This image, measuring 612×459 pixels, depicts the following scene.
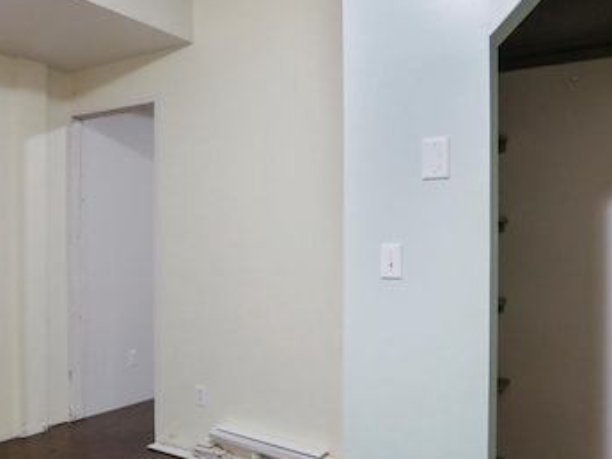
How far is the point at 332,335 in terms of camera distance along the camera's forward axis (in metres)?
3.18

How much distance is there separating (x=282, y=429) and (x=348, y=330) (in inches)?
53.7

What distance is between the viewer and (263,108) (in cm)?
341

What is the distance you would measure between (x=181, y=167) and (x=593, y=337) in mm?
2314

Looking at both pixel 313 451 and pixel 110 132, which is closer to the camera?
pixel 313 451

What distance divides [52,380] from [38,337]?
34cm

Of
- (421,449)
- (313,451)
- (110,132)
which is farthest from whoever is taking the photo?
(110,132)

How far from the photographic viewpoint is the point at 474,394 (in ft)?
6.61

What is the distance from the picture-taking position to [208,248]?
3583mm

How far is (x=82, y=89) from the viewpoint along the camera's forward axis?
4.15 m

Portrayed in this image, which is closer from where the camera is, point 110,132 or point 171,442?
point 171,442

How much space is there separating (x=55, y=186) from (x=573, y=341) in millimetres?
3211

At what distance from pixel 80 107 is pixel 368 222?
2808 mm

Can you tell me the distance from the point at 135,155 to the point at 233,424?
236 centimetres

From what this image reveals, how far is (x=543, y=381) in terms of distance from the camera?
271cm

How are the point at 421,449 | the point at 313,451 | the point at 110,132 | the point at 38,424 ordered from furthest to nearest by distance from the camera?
1. the point at 110,132
2. the point at 38,424
3. the point at 313,451
4. the point at 421,449

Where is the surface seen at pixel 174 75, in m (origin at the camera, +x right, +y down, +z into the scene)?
(-0.82, -0.96, 3.73)

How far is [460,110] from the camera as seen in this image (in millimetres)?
2054

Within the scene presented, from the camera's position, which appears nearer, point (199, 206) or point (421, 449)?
point (421, 449)

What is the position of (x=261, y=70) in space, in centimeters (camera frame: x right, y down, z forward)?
(-26, -89, 342)

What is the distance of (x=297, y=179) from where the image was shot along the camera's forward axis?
3297 mm

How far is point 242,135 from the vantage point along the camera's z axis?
3472mm

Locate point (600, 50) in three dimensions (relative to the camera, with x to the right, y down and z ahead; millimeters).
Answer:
(1126, -697, 2620)
